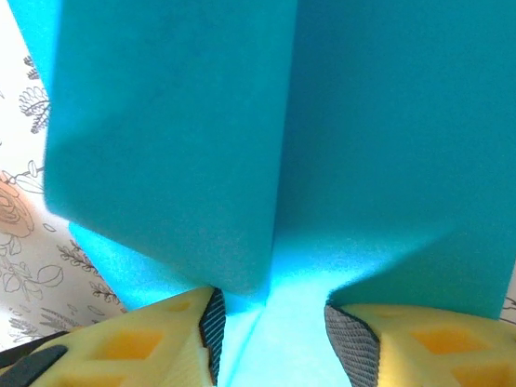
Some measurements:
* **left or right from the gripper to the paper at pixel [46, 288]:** left
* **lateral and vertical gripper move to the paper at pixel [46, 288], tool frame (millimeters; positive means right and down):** (-93, 29)
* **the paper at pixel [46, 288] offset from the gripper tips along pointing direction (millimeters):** 35
